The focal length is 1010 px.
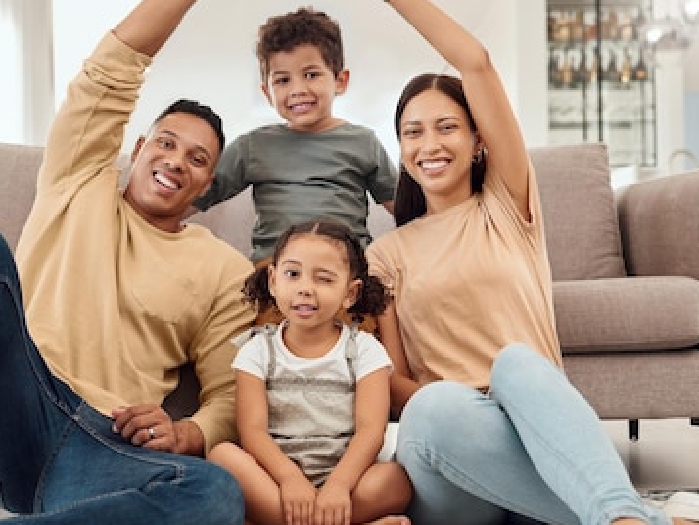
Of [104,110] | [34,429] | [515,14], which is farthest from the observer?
[515,14]

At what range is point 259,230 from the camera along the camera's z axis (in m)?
1.99

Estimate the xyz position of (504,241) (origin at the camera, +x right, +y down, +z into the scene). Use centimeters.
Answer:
(25, -3, 163)

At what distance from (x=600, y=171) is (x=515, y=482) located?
4.53ft

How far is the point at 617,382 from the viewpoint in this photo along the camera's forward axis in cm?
209

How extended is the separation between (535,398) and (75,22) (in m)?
7.60

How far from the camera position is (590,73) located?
302 inches

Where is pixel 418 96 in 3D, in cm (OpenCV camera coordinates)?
(11, -27, 168)

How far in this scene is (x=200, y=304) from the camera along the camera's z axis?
1.59 metres

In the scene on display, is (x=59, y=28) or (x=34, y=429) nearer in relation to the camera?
(x=34, y=429)

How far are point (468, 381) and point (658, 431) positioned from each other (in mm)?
1611

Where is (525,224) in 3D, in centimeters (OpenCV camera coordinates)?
(28, -6, 165)

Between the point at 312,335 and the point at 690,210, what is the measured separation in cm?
102

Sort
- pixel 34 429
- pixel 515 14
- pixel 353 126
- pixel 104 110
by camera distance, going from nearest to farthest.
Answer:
pixel 34 429, pixel 104 110, pixel 353 126, pixel 515 14

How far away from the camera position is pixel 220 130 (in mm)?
1706

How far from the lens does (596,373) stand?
2.09 metres

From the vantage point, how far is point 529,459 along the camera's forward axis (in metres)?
1.34

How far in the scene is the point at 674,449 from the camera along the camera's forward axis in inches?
102

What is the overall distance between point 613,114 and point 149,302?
6722 mm

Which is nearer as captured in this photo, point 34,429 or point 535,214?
point 34,429

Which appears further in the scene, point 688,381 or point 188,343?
point 688,381

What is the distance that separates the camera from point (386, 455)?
5.02 feet

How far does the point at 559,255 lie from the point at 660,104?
5.70m
